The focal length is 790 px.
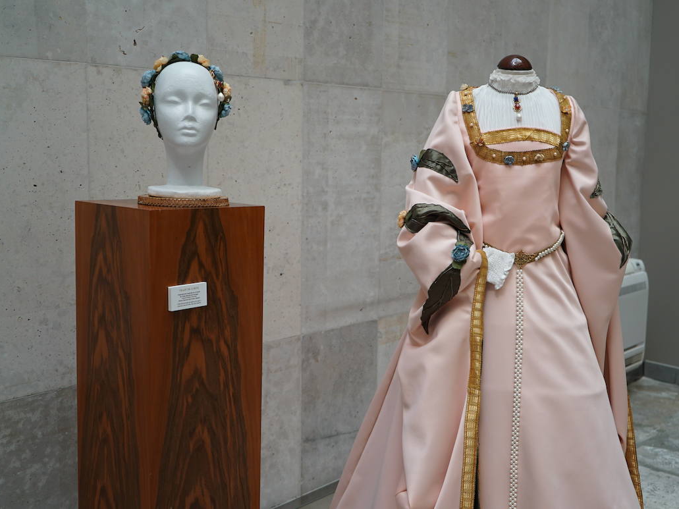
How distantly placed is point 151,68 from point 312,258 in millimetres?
908

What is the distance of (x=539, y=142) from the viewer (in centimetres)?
216

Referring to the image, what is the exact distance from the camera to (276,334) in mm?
2781

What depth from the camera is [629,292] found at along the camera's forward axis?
419 centimetres

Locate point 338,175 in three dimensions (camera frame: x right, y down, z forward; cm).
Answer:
(0, -29, 294)

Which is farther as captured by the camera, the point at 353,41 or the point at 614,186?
the point at 614,186

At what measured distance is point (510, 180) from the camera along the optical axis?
214cm

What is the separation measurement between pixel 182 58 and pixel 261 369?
78 centimetres

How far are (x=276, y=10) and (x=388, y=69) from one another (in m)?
0.59

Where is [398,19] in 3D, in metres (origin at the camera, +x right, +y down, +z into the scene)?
(0.23, -0.92, 3.06)

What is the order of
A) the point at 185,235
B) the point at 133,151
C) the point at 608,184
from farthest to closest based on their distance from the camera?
the point at 608,184 > the point at 133,151 > the point at 185,235

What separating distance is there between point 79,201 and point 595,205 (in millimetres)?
1419

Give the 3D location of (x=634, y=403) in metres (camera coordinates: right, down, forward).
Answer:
(1.60, 0.81, 4.17)

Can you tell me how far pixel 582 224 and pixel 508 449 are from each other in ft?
2.21

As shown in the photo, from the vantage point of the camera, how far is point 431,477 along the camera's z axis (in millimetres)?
2011

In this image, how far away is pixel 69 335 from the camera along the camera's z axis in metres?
2.21

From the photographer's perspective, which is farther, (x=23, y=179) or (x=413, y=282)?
(x=413, y=282)

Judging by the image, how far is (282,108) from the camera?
2693mm

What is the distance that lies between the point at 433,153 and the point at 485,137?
0.15 metres

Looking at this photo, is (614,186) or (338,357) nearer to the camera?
(338,357)

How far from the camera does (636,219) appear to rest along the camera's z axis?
15.2 ft

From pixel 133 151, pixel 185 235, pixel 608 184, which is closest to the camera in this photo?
pixel 185 235

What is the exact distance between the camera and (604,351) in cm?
230
